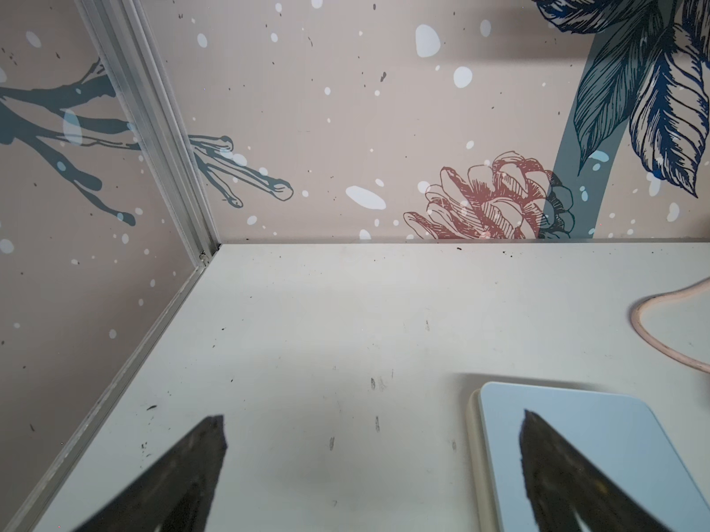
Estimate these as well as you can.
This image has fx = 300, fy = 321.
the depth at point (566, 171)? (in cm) 43.0 cm
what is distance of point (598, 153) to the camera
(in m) 0.415 m
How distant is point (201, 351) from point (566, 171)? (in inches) 21.0 in
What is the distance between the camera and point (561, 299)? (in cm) 35.0 cm
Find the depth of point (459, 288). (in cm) 37.4 cm
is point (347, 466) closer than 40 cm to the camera Yep
